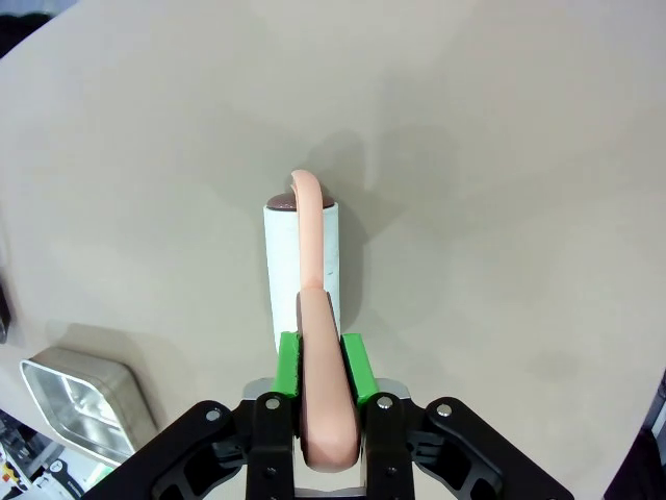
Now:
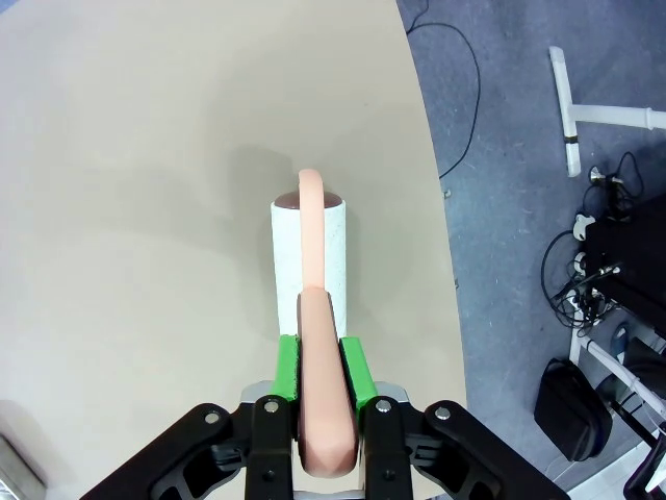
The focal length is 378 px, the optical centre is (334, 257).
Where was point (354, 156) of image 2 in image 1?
[652, 201]
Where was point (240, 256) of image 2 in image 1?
[535, 263]
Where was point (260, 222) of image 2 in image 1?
[565, 236]
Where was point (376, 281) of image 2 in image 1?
[626, 320]
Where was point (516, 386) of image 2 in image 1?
hidden
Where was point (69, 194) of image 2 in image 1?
[369, 137]
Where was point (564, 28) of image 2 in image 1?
out of view
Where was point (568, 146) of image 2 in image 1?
out of view
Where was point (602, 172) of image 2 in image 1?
out of view
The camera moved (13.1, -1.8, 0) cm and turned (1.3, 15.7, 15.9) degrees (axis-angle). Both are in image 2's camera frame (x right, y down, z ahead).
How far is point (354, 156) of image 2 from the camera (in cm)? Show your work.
In image 1: (652, 201)
Lens distortion: too large to triangulate
Depth ≈ 24.8 cm
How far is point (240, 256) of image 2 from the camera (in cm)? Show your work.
In image 1: (535, 263)
Lens distortion: too large to triangulate
Depth ≈ 25.9 cm
